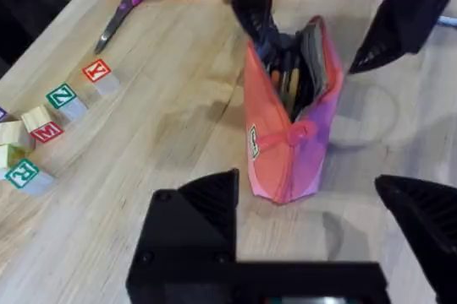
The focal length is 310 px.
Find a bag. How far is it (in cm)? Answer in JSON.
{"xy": [287, 136], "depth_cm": 28.5}
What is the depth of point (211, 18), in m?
0.477
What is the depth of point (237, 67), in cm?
43.7
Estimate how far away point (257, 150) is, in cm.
33.1
